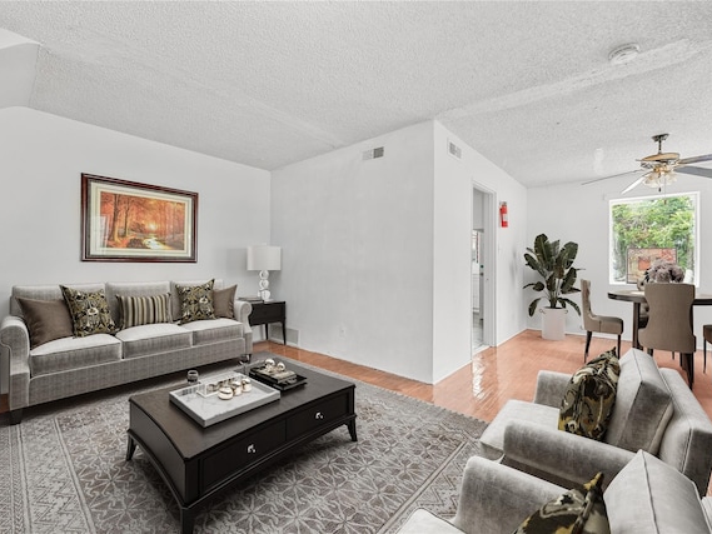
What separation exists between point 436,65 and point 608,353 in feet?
7.27

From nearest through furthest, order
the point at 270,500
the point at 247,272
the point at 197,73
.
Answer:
the point at 270,500 → the point at 197,73 → the point at 247,272

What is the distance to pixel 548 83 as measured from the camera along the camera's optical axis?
108 inches

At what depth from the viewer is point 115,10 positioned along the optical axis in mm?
2019

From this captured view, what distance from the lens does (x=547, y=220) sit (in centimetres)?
616

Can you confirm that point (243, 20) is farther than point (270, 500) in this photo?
Yes

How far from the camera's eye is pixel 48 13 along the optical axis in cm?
205

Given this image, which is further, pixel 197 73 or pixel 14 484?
pixel 197 73

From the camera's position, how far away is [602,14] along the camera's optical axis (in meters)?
1.99

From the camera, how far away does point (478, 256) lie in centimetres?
695

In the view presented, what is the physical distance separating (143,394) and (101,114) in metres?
2.93

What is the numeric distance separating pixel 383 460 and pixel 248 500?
807 millimetres

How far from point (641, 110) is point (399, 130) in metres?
2.25

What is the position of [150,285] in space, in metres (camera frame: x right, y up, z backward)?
(-2.32, -0.21, -3.85)

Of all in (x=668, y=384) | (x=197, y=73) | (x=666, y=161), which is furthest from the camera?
(x=666, y=161)

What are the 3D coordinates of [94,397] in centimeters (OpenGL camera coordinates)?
(-234, -117, -304)

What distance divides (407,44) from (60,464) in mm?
3426

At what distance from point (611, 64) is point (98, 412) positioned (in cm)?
473

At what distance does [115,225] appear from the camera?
383 cm

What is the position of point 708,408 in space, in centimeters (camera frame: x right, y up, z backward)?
(303, -121, -290)

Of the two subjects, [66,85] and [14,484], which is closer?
[14,484]

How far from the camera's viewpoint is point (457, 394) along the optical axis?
316cm

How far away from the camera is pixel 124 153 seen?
3904mm
